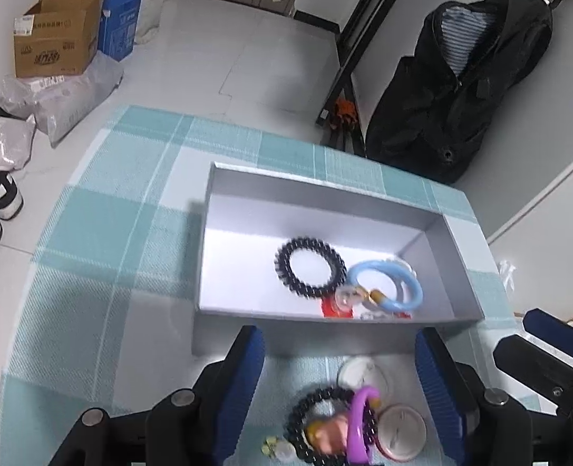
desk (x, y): (90,297)
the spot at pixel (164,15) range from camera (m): 1.473
